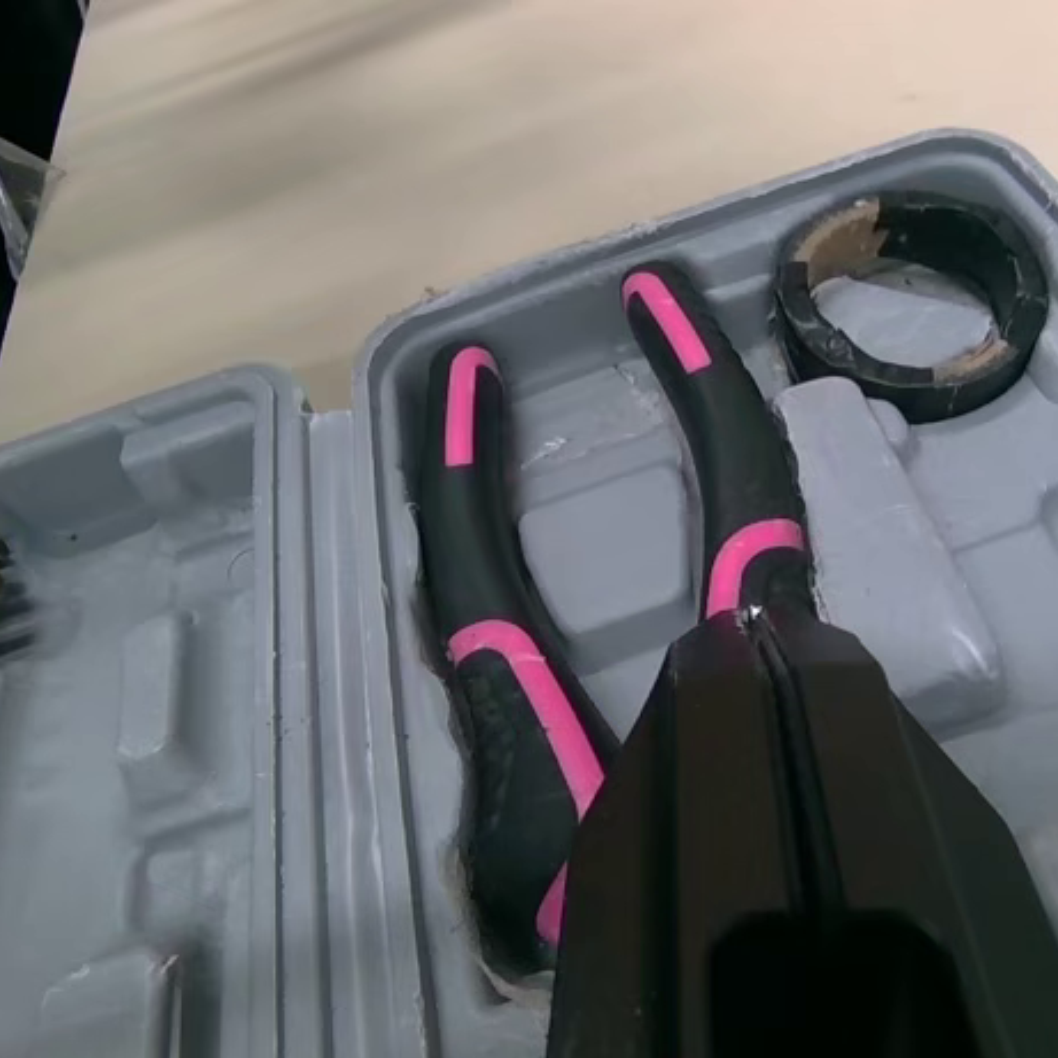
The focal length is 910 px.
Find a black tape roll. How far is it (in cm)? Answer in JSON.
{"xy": [962, 239], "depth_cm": 15.2}
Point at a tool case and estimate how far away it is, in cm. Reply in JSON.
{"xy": [196, 889], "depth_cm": 11.7}
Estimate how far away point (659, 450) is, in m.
0.15
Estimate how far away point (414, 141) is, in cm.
23.8
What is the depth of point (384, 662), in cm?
12.4
